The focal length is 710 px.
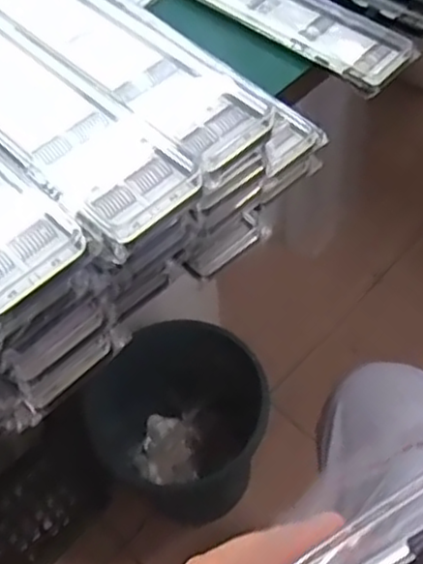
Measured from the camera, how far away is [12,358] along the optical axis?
1.145 ft

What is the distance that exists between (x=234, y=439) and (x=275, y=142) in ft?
2.019

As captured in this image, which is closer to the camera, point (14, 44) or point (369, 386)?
point (14, 44)

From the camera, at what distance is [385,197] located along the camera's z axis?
124.8cm

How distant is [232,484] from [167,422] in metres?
0.139

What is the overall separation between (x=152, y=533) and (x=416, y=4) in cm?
81.7

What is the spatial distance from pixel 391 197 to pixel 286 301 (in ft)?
1.072

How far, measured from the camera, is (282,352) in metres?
1.127

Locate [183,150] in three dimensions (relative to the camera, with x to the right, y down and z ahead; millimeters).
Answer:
(-15, -69, 366)

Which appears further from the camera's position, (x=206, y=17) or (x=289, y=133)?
(x=206, y=17)

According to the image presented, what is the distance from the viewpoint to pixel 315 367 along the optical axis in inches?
44.41

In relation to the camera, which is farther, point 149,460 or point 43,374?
point 149,460

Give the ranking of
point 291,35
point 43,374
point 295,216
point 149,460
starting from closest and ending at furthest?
point 43,374
point 291,35
point 149,460
point 295,216

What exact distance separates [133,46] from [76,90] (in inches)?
2.81

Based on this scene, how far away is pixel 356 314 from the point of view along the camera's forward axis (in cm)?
114.7

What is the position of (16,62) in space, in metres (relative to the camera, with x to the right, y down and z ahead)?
(-0.109, -0.124, 0.395)

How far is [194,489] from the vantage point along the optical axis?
0.955 m

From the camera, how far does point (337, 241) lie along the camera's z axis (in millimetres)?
1159

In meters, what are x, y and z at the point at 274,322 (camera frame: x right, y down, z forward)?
(0.101, 0.065, 1.130)

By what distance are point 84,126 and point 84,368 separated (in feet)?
0.427

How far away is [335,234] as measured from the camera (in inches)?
45.71

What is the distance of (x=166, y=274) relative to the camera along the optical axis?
462 mm

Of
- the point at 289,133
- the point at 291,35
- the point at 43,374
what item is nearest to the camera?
the point at 43,374
